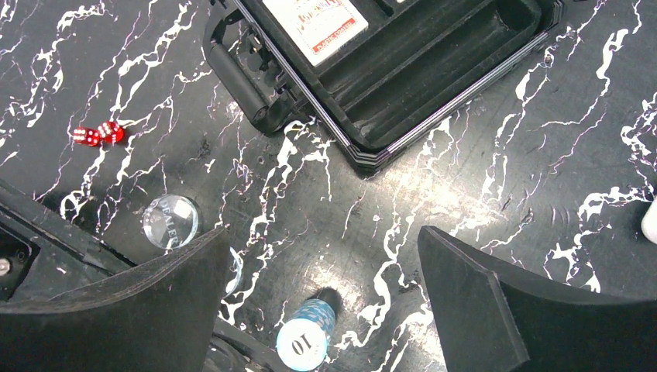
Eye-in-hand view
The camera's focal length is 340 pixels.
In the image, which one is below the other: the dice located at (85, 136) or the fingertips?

The fingertips.

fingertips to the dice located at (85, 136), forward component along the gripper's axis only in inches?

Approximately 7.9 inches.

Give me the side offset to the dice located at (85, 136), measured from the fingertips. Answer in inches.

Left: 10.3 inches.

